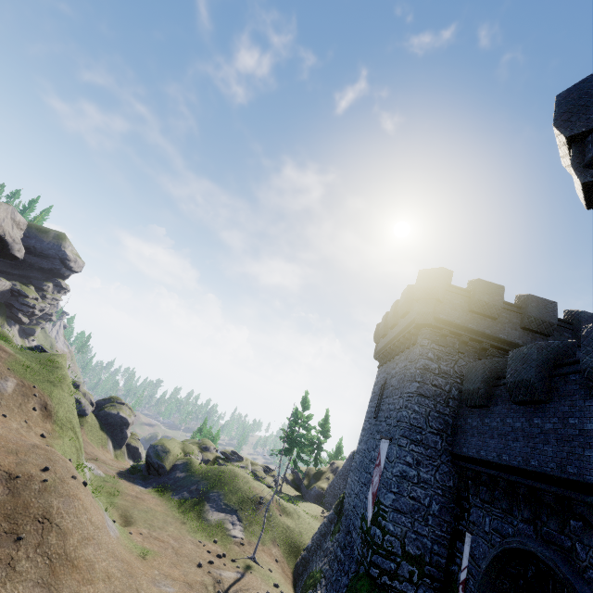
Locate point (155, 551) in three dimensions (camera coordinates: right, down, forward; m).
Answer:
(-7.05, 12.74, 14.80)

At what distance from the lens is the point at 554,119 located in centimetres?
737

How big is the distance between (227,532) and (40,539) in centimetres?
1236

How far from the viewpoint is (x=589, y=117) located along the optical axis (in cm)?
676

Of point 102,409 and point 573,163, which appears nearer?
point 573,163

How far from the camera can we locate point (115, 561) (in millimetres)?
11781

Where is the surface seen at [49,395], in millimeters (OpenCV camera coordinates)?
(-15732, 6287, 18891)

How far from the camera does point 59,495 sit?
1162 centimetres

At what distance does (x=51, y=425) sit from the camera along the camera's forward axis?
17625 mm

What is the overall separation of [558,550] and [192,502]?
2244cm

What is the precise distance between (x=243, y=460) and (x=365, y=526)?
26257 mm

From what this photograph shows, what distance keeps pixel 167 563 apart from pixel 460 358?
17.3 m

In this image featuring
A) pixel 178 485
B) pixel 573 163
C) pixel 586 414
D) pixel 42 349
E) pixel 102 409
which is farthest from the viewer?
pixel 102 409

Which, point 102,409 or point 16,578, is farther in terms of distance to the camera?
point 102,409

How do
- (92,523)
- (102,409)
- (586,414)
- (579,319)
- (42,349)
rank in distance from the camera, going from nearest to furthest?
(586,414) < (92,523) < (579,319) < (42,349) < (102,409)

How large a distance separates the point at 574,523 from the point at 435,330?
29.4ft

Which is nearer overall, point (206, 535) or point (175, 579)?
point (175, 579)

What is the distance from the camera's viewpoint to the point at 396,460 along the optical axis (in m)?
13.4

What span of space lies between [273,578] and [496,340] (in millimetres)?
17447

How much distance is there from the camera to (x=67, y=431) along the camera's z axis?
18.7 m

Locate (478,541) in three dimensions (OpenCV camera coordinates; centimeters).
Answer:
(642, 865, 1046)

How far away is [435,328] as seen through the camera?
15.4 metres

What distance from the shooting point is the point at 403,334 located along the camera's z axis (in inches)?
706
